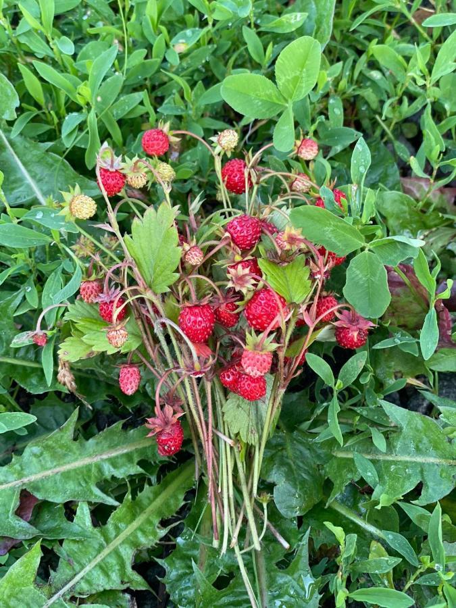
[request] how wide would u say the ripe red strawberry near column 166, row 430 is
I need it in centimetres.
[reply] 1.3 cm
[request] Longest side of the ripe red strawberry near column 166, row 430 — how long? I need it in centimetres.
[reply] 1.9 cm
[request] Tell me how wide the strawberry with green calyx near column 110, row 171 is. I need it in centimetres.
[reply] 0.9 cm
[request] Longest visible extent of the strawberry with green calyx near column 110, row 171?
A: 9.7 cm B: 4.5 cm C: 2.1 cm D: 21.0 cm
[reply] C
[request] Could you work out the distance between the ripe red strawberry near column 166, row 430 and the bouquet of berries near column 205, row 308?
A: 1.5 cm B: 2.3 cm C: 3.4 cm D: 5.0 cm
[reply] D
